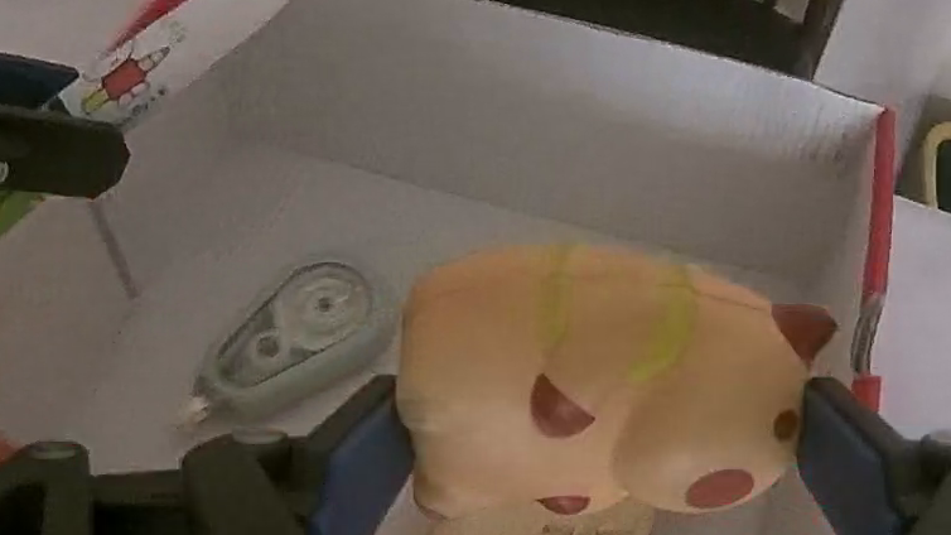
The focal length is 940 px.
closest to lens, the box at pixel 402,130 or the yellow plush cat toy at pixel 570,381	yellow plush cat toy
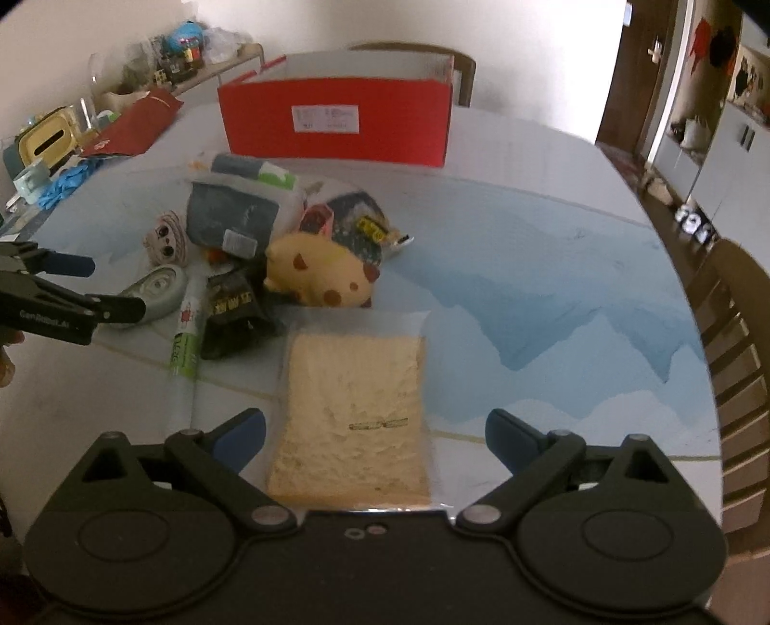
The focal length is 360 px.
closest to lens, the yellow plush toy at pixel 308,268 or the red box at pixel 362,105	yellow plush toy
